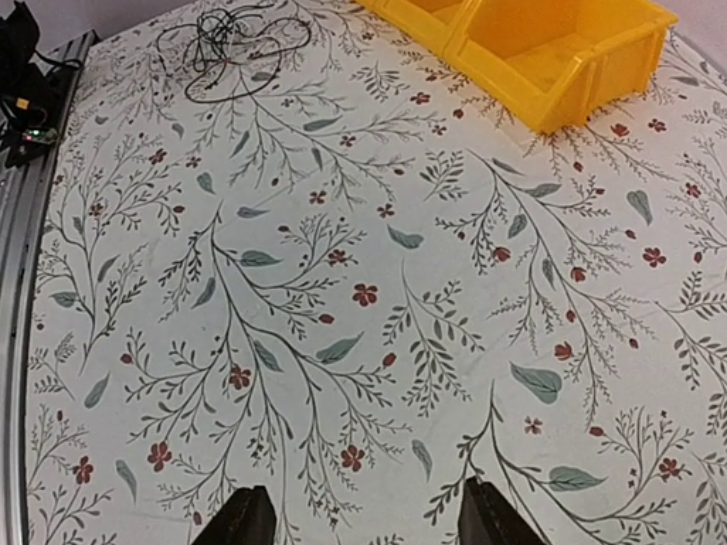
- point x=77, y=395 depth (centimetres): 30
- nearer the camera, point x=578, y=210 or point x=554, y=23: point x=578, y=210
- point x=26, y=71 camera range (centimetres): 45
